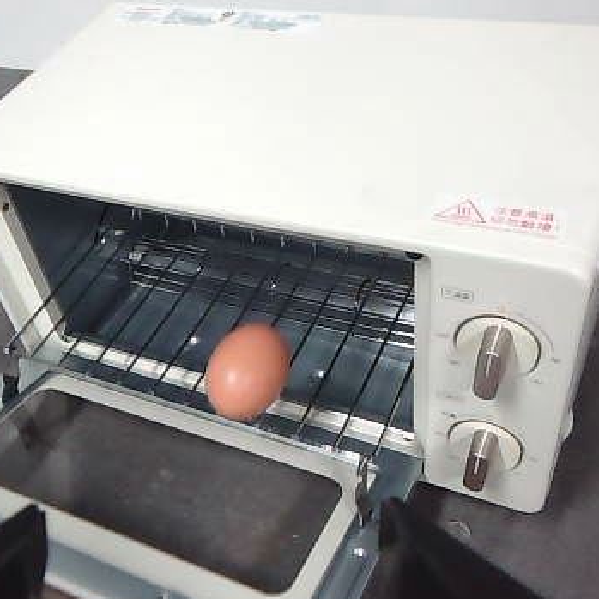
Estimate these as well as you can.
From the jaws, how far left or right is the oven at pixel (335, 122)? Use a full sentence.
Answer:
The side offset from the fingertips to the oven at pixel (335, 122) works out to 6.4cm right.
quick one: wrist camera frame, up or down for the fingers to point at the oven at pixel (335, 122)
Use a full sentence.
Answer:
To face the oven at pixel (335, 122) head-on, the arm should shift in its camera frame up.
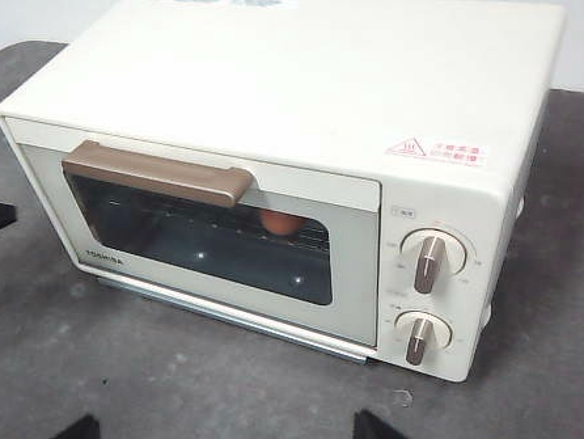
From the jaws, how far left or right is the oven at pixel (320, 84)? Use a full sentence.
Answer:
The side offset from the fingertips to the oven works out to 6.2cm right.
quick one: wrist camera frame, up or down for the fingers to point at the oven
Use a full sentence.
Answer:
To face the oven head-on, the arm should shift in its camera frame up.
